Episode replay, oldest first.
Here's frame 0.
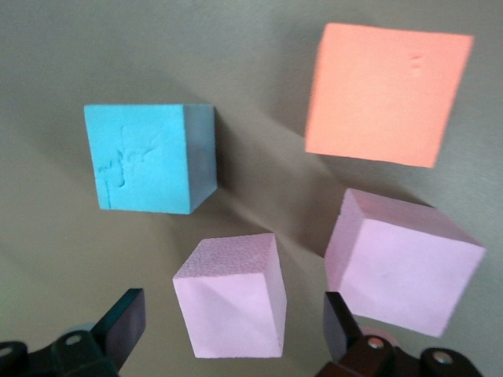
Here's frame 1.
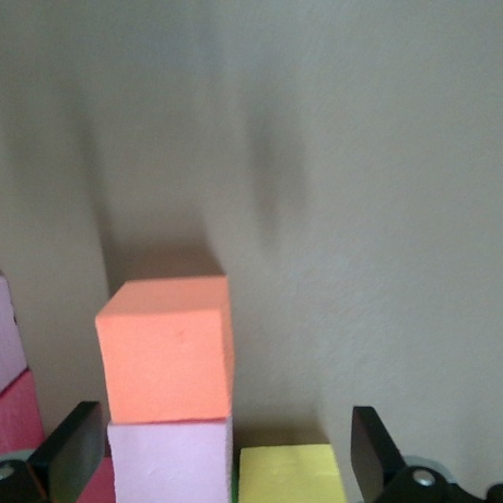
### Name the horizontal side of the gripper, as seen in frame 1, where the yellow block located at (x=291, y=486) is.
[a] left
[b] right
b

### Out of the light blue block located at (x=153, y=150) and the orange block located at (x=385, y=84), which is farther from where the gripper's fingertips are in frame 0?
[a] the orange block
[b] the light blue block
a

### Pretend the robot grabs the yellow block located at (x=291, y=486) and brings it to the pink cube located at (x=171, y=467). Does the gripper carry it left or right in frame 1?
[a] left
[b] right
a

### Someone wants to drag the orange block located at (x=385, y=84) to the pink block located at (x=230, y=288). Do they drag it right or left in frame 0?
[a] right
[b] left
b

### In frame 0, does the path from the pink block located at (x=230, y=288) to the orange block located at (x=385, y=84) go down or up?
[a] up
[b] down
a

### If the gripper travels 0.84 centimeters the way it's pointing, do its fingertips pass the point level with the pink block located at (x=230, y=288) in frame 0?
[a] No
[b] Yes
a

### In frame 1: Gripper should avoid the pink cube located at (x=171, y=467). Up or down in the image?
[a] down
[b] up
b

